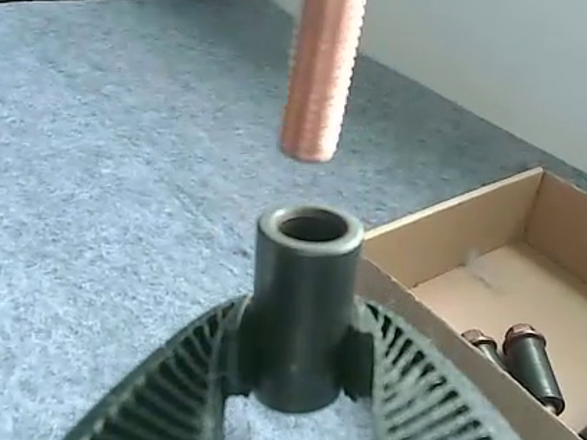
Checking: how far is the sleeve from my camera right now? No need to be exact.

about 10 cm

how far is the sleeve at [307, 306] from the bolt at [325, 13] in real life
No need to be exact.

about 5 cm

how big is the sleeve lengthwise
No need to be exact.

about 4 cm

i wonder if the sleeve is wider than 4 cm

no

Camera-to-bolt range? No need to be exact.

about 8 cm

